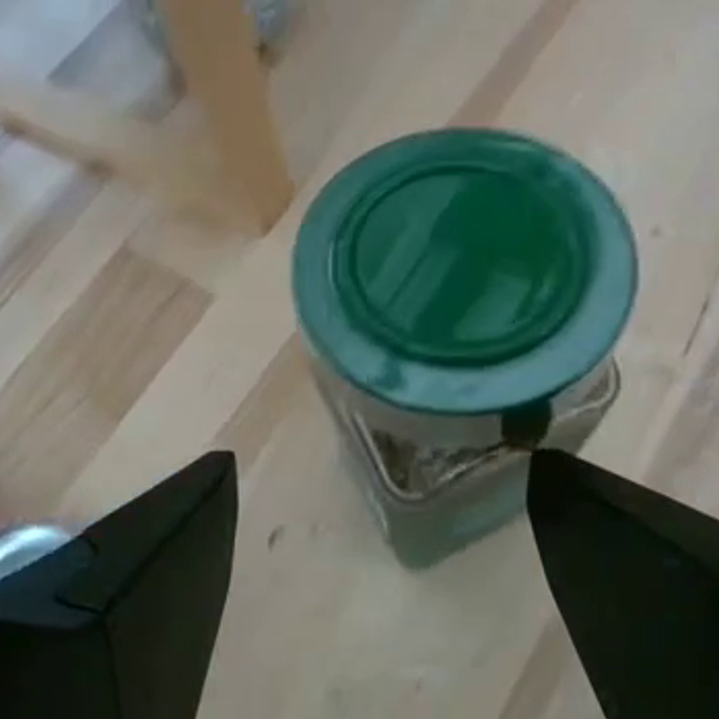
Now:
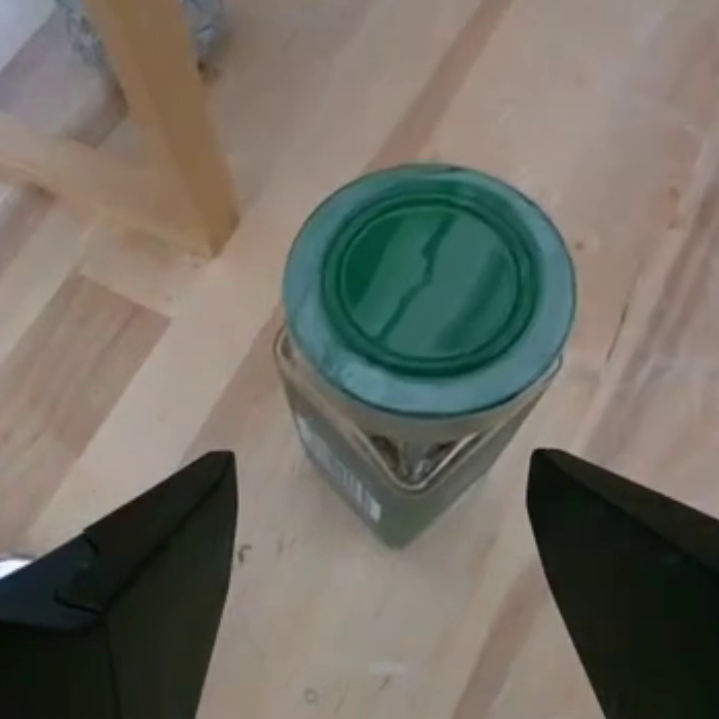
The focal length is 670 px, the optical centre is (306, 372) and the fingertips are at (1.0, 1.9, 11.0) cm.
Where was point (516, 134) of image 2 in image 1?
[592, 116]
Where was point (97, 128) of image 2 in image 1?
[160, 106]
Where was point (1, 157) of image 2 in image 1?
[63, 134]
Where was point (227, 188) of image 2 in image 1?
[280, 164]
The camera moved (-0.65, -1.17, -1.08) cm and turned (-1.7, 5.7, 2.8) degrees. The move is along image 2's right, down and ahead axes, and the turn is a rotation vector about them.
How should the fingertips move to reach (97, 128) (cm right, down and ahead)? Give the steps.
In image 1: (160, 106)
Lens distortion: small
Corrected for the turn = (160, 106) rotated by (1.7, -5.7, -2.8) degrees = (72, 84)
Disparity in y = 84 − 128 = -44 px
Pixels from centre = 84 − 372 = -288 px
Depth = (focal length × move down − pixels from centre × move ahead) / disparity = (670 × (-1.17) − (-288) × (-1.08)) / (-44) = (-783.9 − 311.04) / (-44) = -1094.94 / (-44) = 24.9 cm
Right of the camera = (x − centre x) × depth / focal length = (97 − 306) × 24.9 / 670 = -7.8 cm
Down from the camera = (y − centre y) × depth / focal length = (128 − 372) × 24.9 / 670 = -9.1 cm
Offset = (right, down, depth) − fingertips = (-7.8, -9.1, 24.9) − (1.0, 1.9, 11.0) = (-8.8, -11.0, 13.9) cm
Between the fingers? no
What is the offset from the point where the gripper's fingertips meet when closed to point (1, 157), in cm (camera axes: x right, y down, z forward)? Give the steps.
In image 1: (63, 134)
Lens distortion: small
Corrected for the turn = (63, 134) rotated by (1.7, -5.7, -2.8) degrees = (-31, 115)
Disparity in y = 115 − 157 = -42 px
Pixels from centre = 115 − 372 = -257 px
Depth = (focal length × move down − pixels from centre × move ahead) / disparity = (670 × (-1.17) − (-257) × (-1.08)) / (-42) = (-783.9 − 277.56) / (-42) = -1061.46 / (-42) = 25.3 cm
Right of the camera ≈ -11.6 cm
Down from the camera ≈ -8.2 cm
Offset = (right, down, depth) − fingertips = (-11.6, -8.2, 25.3) − (1.0, 1.9, 11.0) = (-12.6, -10.1, 14.3) cm
Between the fingers? no
